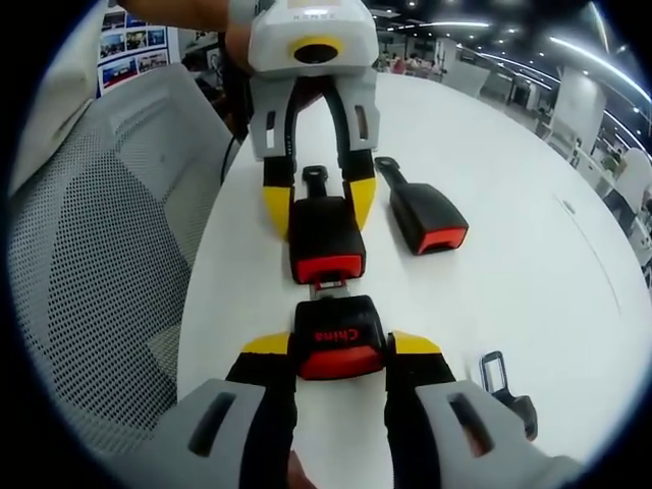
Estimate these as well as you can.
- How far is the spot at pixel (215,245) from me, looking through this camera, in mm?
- 182 mm
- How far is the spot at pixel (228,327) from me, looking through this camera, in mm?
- 133 mm
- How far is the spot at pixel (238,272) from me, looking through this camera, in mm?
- 164 mm
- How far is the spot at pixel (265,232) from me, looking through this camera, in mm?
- 192 mm
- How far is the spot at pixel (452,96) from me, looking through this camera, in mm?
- 665 mm
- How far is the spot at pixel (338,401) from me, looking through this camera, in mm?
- 104 mm
